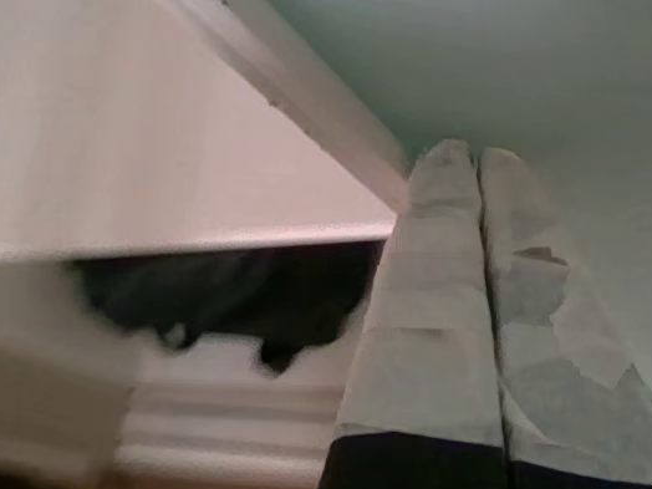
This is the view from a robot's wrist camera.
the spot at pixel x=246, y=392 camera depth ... 101 centimetres
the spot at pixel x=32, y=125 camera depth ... 62 centimetres
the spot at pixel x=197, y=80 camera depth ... 55 centimetres
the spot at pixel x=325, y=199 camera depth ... 46 centimetres
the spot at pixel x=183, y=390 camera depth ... 106 centimetres
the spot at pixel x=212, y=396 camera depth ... 104 centimetres
